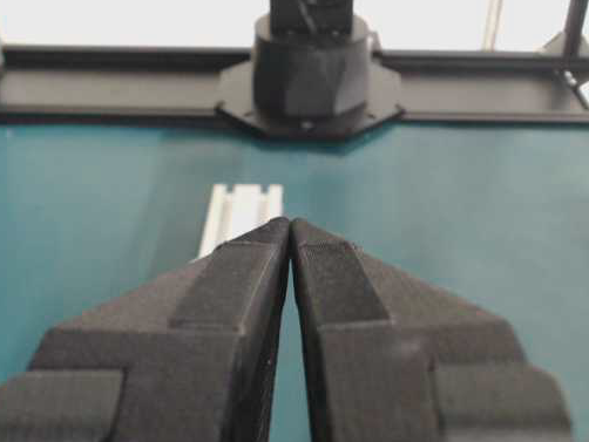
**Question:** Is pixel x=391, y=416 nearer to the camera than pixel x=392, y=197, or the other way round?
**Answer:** pixel x=391, y=416

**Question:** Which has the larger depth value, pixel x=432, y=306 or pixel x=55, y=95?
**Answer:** pixel x=55, y=95

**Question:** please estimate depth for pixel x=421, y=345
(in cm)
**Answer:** 9.2

